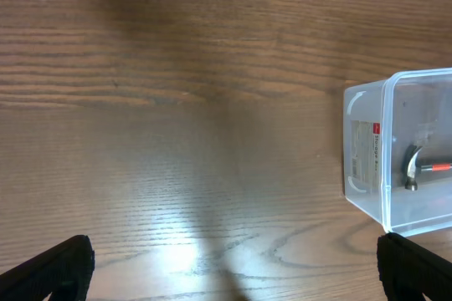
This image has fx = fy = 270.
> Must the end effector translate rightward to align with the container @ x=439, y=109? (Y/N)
Y.
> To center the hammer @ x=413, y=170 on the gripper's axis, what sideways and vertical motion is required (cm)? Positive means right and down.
25.3, 13.5
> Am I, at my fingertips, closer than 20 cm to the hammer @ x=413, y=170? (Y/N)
N.
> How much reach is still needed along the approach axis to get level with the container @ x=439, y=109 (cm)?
33.2
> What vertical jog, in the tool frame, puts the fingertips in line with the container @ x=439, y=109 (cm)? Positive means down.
5.2
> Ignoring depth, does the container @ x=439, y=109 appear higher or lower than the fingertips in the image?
Higher.
